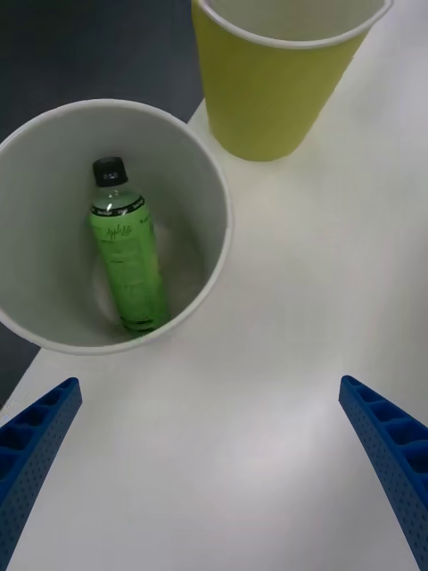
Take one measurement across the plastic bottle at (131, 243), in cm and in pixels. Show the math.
True size ≈ 5.9 cm
Edges: (100, 252), (154, 237)
Apparent size = √((154 - 100)² + (252 - 237)²) = 56 px
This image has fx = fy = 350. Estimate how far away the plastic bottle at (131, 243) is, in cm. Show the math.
Depth = focal length × true size / apparent size = 350 × 5.9 / 56 = 36.9 cm
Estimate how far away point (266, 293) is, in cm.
48.7
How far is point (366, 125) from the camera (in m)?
0.55
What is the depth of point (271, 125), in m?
0.44
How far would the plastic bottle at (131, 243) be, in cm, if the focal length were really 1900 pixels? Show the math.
Depth = focal length × true size / apparent size = 1900 × 5.9 / 56 = 200.2 cm
